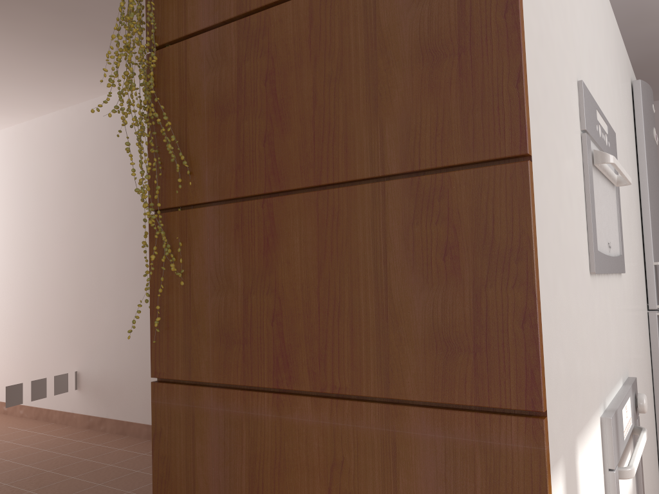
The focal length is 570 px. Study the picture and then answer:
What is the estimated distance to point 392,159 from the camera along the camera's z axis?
1.03m

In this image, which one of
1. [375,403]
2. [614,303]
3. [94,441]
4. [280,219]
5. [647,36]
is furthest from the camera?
[94,441]

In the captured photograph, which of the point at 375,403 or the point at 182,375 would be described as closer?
the point at 375,403

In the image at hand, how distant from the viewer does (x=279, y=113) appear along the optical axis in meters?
1.17

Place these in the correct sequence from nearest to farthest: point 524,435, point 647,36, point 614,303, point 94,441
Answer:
point 524,435
point 614,303
point 647,36
point 94,441

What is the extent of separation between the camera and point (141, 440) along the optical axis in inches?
153

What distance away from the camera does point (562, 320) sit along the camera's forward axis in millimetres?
1028

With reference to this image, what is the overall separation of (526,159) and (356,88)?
0.35 meters

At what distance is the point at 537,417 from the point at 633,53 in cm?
378

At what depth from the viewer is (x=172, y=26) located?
53.5 inches

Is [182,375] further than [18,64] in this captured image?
No

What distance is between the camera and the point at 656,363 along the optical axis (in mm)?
2521

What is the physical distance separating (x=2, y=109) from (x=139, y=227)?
5.52ft

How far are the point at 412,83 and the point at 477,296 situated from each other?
0.39 meters

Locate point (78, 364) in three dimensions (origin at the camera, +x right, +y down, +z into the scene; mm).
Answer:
(-1922, 898, 4364)

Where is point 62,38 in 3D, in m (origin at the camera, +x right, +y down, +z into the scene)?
(-1.56, -1.22, 3.33)

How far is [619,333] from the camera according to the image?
5.52ft

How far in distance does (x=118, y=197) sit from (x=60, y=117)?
1034 mm

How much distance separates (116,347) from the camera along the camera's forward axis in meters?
4.12

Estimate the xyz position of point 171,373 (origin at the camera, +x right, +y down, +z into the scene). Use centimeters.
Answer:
(-37, 29, 132)

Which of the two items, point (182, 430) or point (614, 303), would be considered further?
point (614, 303)

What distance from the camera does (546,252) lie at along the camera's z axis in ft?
3.13

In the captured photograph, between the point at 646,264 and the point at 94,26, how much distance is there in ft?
10.2
